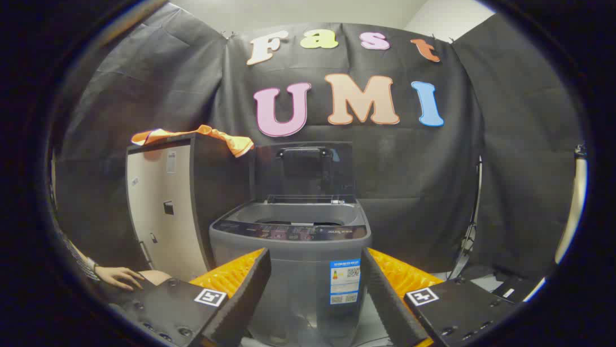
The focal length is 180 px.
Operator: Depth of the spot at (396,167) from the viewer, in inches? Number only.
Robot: 30.0
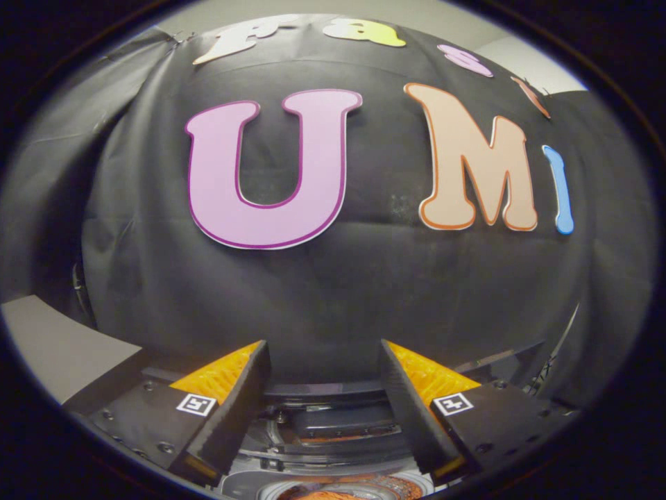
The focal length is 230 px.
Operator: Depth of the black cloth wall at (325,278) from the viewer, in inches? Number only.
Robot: 13.4
